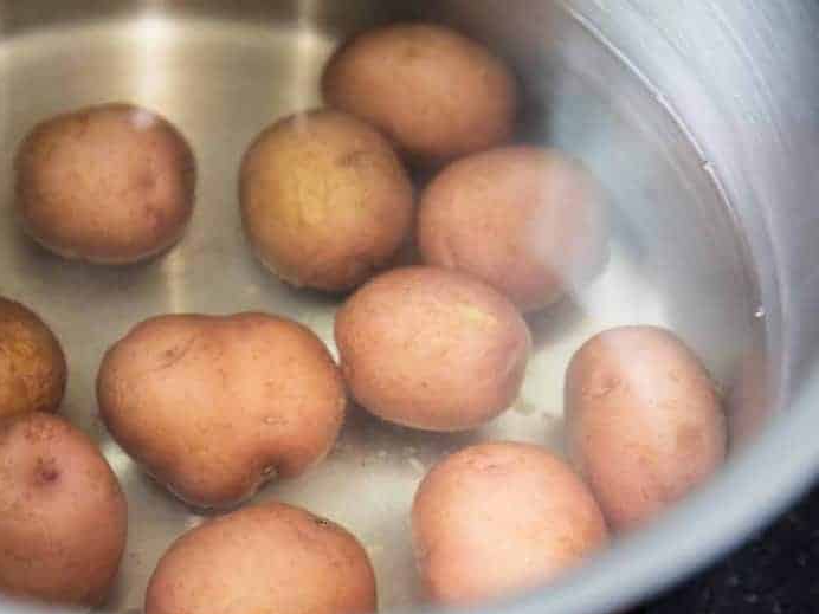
Operator: Looking at the picture, what's the actual width of the brown potato at (x=221, y=402) (m)? Format: JSON
Robot: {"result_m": 0.05}
